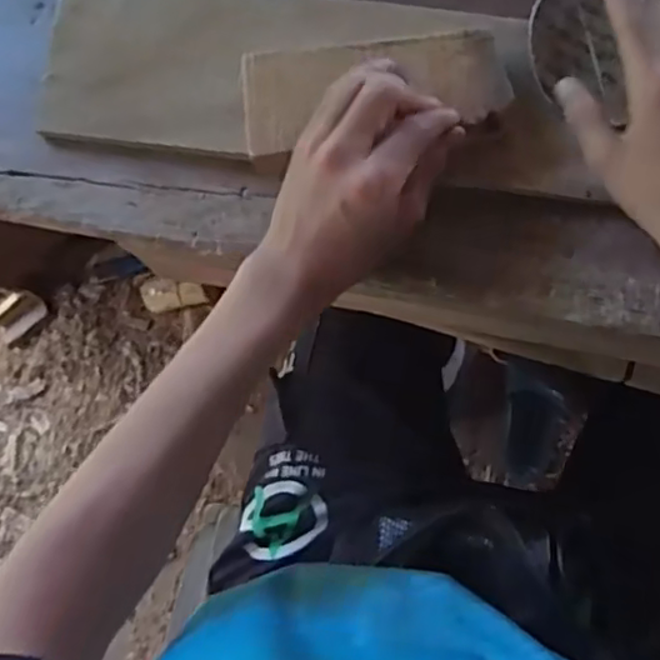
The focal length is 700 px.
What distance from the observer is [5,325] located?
1.28 meters

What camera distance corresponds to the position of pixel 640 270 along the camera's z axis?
0.36 m

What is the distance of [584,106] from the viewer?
32.0 centimetres

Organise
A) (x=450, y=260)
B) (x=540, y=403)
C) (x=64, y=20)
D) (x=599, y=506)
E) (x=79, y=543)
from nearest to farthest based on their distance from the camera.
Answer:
(x=79, y=543)
(x=450, y=260)
(x=64, y=20)
(x=599, y=506)
(x=540, y=403)

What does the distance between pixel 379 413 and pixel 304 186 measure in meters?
0.22

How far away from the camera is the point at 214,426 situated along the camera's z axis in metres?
0.35

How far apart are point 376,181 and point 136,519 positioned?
0.597 ft

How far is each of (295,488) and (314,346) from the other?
9.8 centimetres

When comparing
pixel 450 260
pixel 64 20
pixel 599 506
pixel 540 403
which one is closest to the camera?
pixel 450 260

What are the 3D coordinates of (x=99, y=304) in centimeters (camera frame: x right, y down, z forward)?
(-36.4, -5.0, 123.3)

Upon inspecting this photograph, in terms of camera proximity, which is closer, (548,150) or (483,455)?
(548,150)

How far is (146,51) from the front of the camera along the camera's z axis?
406mm

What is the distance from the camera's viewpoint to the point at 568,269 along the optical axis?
1.186ft

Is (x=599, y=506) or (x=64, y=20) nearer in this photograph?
(x=64, y=20)

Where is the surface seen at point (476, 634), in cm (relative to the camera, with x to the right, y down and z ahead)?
(7.7, 15.3, 37.1)

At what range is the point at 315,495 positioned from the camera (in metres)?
0.50

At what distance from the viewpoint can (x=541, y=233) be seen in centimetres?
36.2

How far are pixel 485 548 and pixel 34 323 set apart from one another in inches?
40.89

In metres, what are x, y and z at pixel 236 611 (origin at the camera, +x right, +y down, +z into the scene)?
(-0.039, 0.128, 0.358)

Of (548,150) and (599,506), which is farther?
(599,506)

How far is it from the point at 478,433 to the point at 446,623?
0.74 m

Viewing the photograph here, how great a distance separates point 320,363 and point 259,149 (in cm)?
20.1

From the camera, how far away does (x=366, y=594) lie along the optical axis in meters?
0.38
